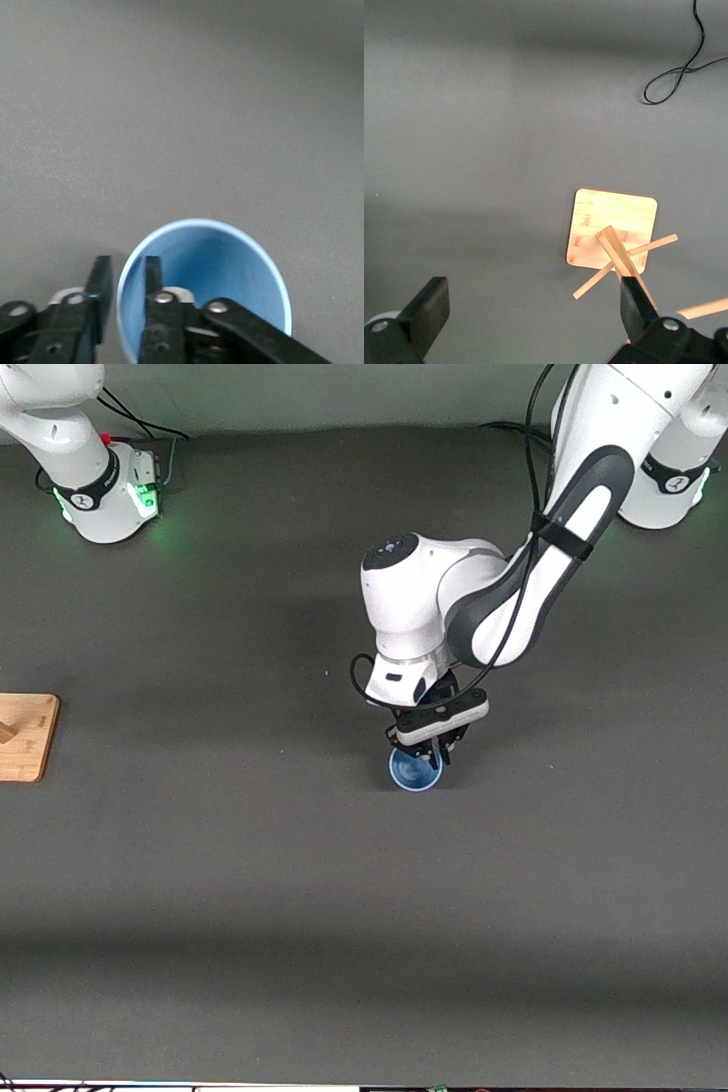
[request] Could you work out how far sideways the hand needs to shift to line up with the pale-blue cup near <213, 273>? I need it in m.
[reply] right: 0.050 m
[request] How far should I advance the hand so its fingertips are level with the pale-blue cup near <213, 273>? I need it in m.
[reply] 0.032 m
